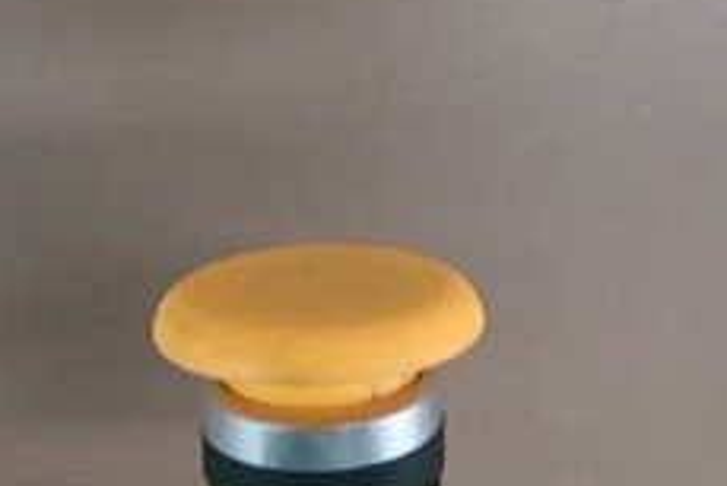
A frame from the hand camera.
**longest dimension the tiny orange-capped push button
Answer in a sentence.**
Tip to tip, the tiny orange-capped push button measures about 3.7 centimetres.

